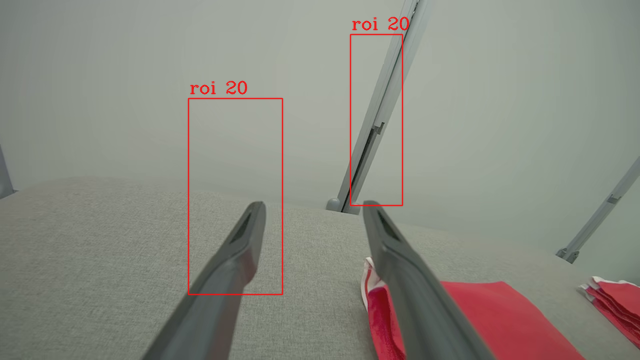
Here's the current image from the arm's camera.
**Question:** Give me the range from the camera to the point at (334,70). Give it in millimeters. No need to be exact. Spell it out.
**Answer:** Six hundred twelve millimetres

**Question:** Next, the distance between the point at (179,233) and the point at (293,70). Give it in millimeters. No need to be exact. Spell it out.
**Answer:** Four hundred eighty-one millimetres

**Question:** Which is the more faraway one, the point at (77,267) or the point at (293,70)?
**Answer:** The point at (293,70)

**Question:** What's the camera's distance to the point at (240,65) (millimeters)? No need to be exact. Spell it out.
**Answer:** Five hundred eighty-three millimetres

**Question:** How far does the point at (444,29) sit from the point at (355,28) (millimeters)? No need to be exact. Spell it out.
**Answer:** Two hundred thirty-one millimetres

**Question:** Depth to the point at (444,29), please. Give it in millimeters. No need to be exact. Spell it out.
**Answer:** Six hundred millimetres

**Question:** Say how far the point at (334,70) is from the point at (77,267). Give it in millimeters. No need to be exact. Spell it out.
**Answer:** Six hundred six millimetres

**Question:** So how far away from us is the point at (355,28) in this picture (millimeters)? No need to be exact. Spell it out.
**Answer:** Five hundred seventy-eight millimetres

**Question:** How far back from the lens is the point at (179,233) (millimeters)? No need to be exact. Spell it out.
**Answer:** Two hundred eighty-six millimetres

